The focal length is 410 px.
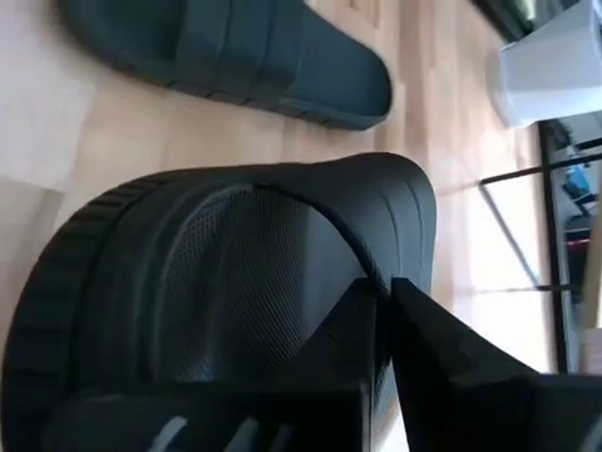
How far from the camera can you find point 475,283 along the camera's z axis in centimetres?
44.7

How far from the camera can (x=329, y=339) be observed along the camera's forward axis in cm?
7.1

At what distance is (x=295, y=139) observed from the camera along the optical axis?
0.307 meters

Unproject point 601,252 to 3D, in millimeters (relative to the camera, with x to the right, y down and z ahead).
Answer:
(237, 21, 294)

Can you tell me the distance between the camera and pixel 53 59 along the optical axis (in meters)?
0.213

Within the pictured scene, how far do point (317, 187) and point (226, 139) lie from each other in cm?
17.7

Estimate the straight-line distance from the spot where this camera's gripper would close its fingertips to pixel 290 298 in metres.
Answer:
0.033

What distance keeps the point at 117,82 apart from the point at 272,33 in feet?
0.291

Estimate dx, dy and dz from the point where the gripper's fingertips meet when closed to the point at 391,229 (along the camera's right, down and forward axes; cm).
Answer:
(0.4, -1.8, 0.9)

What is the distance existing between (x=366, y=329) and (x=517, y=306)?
52.0cm

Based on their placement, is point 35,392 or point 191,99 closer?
point 35,392

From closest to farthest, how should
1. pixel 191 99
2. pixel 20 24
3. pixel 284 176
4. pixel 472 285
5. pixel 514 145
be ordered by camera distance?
1. pixel 284 176
2. pixel 20 24
3. pixel 191 99
4. pixel 472 285
5. pixel 514 145

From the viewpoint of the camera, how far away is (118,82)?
231mm

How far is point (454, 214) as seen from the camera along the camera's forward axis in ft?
1.446

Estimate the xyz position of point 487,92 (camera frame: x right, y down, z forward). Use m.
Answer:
(0.264, -0.189, 0.548)

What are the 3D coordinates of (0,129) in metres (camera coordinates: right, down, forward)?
(-0.133, -0.043, 0.195)

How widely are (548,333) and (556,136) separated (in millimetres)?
340

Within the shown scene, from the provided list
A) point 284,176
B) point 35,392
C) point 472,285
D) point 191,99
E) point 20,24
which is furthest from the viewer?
point 472,285

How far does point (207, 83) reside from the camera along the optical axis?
24.0 cm

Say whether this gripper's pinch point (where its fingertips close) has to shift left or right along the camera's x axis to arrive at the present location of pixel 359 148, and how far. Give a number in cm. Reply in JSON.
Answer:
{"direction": "right", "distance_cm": 2.9}

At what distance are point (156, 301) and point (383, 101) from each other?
29.4 centimetres

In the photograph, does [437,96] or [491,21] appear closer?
[437,96]

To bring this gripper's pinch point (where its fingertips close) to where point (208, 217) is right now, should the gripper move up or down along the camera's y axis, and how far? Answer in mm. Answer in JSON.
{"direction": "up", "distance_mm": 21}

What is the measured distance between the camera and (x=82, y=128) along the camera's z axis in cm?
21.7

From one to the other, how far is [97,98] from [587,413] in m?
0.245

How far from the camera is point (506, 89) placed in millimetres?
542
